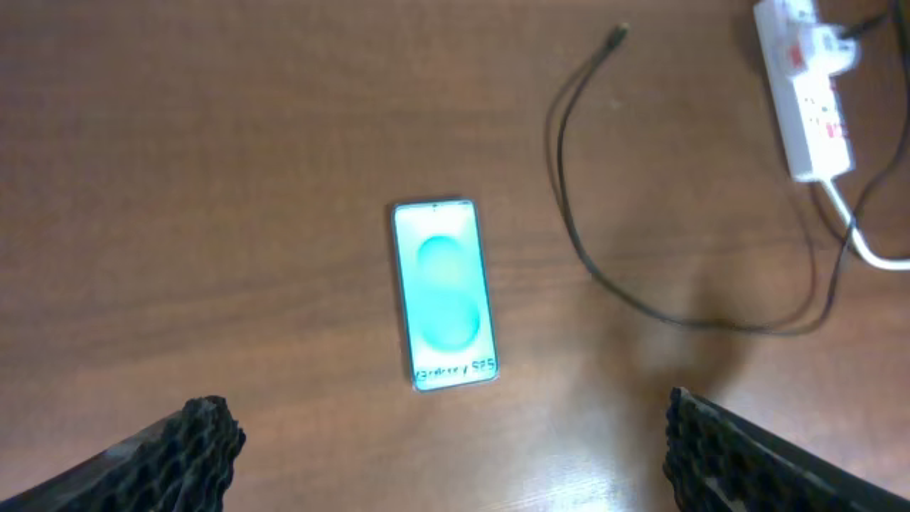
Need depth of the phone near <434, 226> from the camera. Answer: 37.6 cm
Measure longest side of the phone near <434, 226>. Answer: 14.7 cm
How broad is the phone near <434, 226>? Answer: 6.9 cm
